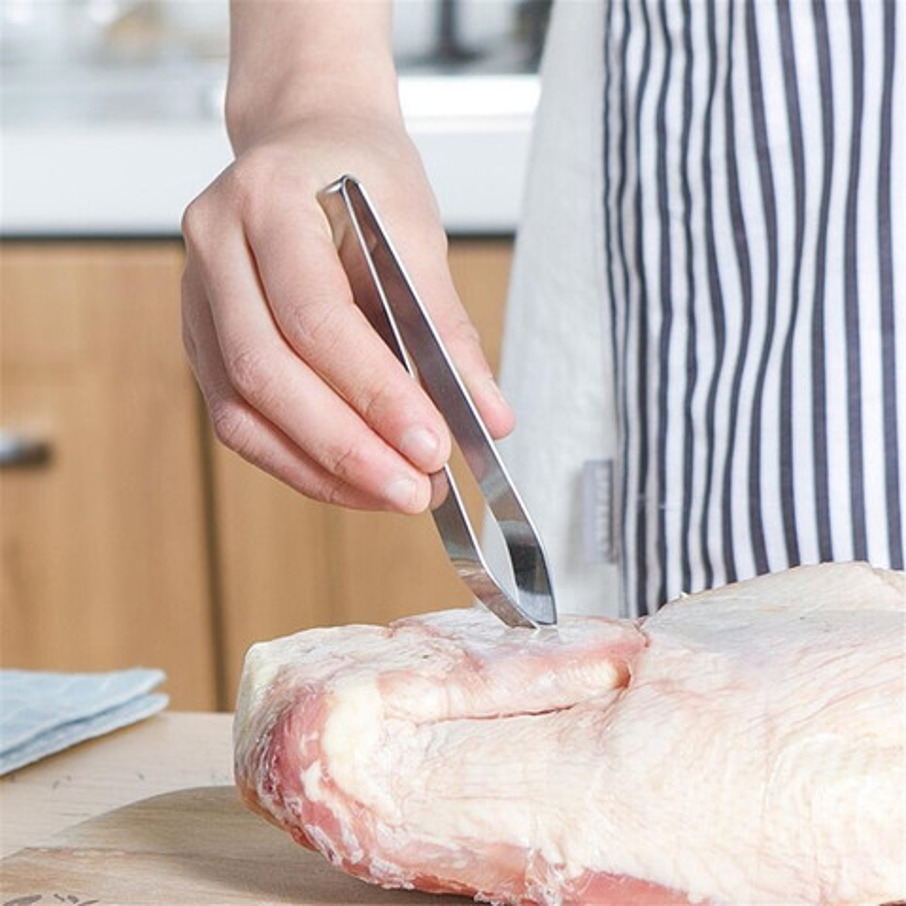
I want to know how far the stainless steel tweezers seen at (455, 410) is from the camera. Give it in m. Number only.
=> 0.751
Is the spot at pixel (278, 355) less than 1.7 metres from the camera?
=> yes
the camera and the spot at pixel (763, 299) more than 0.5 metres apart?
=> yes
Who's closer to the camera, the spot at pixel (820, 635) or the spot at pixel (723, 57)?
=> spot at pixel (820, 635)
